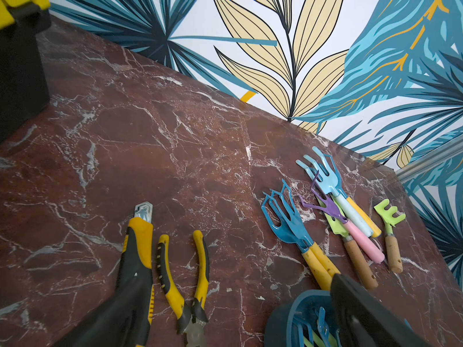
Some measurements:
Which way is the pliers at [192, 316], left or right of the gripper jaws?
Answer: My answer: left.
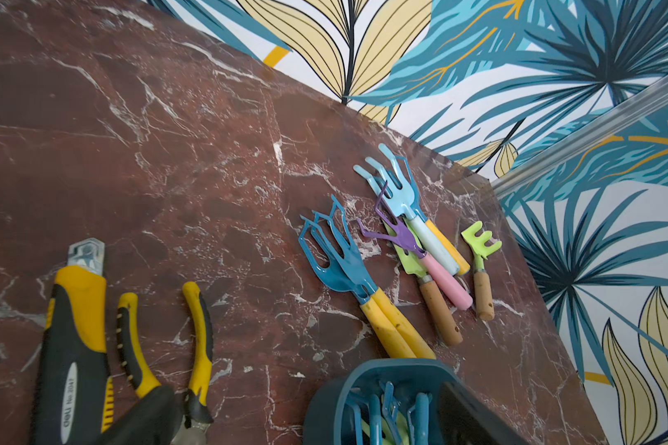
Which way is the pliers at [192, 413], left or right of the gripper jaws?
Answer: My answer: left.
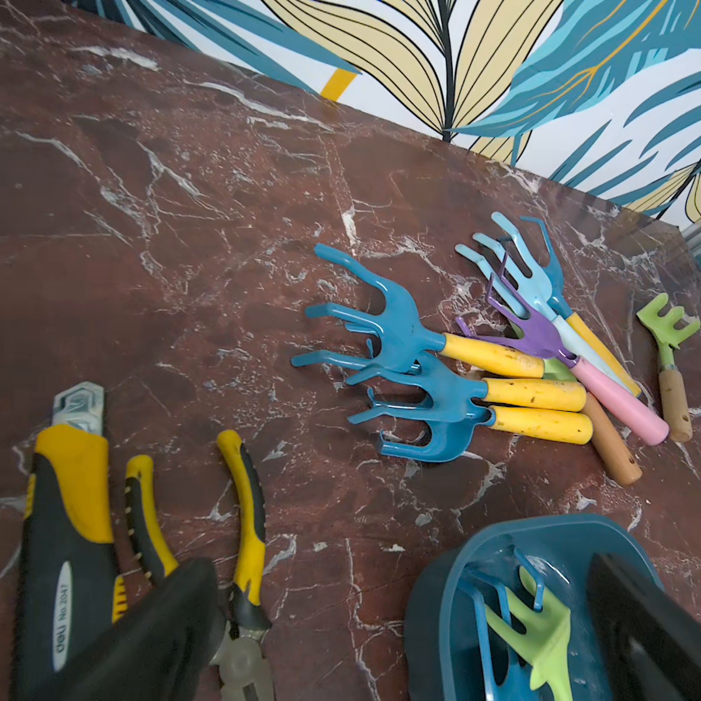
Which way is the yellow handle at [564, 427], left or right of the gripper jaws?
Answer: My answer: right.
